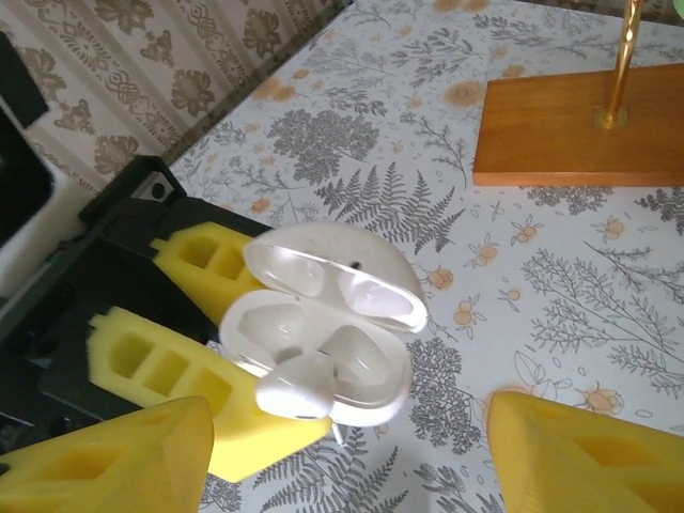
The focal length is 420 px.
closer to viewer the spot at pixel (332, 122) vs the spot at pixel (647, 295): The spot at pixel (647, 295)
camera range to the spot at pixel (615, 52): 40.6 cm
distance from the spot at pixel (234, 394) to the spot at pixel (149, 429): 2.8 cm
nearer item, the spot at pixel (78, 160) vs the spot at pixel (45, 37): The spot at pixel (45, 37)
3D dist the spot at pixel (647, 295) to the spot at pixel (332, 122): 35.9 cm
